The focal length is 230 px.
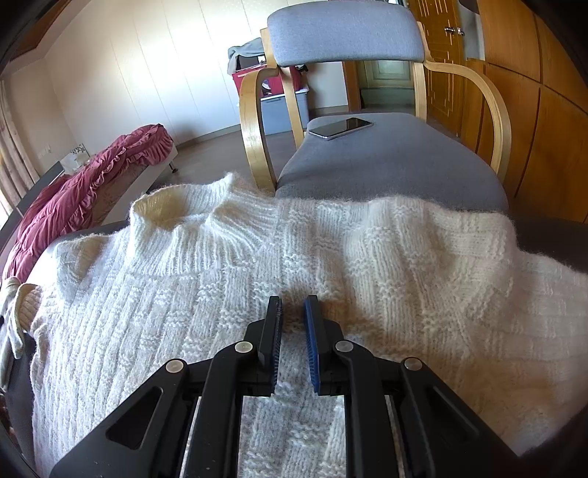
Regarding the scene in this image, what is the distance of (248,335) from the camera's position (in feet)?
0.288

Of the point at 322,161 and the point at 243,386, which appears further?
the point at 322,161

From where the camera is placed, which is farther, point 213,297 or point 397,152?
point 397,152

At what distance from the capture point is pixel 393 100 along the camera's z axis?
2.012m

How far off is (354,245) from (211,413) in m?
0.116

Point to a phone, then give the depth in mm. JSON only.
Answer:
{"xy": [341, 128], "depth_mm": 482}

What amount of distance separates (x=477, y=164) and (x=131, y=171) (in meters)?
1.678

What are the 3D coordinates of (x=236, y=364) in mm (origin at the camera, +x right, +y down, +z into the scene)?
(-18, 40, 67)

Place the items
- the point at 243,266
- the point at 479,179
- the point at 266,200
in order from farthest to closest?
the point at 479,179
the point at 266,200
the point at 243,266

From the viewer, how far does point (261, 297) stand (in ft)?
0.419

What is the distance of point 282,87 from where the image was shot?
142.3 centimetres

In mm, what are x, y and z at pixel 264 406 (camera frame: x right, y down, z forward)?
(-12, 75, 86)

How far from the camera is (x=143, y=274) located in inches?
6.42

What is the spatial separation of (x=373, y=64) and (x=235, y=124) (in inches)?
70.54

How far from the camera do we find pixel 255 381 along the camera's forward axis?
6.6 cm

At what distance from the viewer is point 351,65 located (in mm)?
1522

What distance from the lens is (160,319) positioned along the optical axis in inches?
5.16

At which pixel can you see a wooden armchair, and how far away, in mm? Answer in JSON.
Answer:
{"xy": [386, 162], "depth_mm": 352}

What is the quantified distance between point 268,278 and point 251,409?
0.076m
